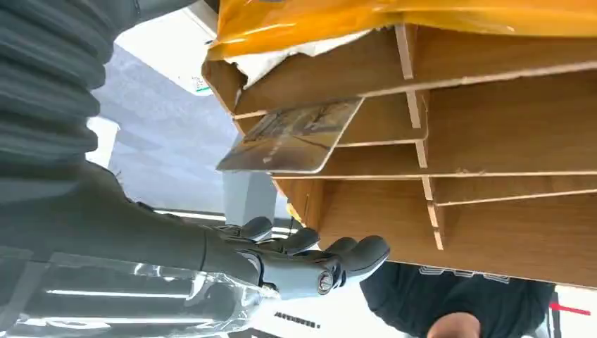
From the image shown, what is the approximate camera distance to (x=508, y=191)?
15.0 centimetres

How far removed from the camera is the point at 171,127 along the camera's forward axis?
2445 millimetres

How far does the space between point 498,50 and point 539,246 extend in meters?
0.138

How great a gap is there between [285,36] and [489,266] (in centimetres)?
18.4

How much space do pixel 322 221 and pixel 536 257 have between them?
0.146 meters

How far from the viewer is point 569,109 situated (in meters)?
0.134

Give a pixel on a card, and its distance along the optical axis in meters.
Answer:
[296,137], 0.129 meters

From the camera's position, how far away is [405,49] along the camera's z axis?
0.116 metres

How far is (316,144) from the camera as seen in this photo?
0.386ft

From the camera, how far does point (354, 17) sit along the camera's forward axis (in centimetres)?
11.6

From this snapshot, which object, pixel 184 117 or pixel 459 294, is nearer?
pixel 459 294

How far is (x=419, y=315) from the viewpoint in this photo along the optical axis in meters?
0.776

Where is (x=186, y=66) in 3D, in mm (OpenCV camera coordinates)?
(-84, -78, 227)

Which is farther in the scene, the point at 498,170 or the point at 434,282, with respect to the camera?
the point at 434,282

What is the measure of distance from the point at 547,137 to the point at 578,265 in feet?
0.303

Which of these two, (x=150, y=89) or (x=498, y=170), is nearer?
(x=498, y=170)

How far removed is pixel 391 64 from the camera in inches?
5.17

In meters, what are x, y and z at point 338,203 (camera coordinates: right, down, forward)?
(0.034, 0.028, 0.257)
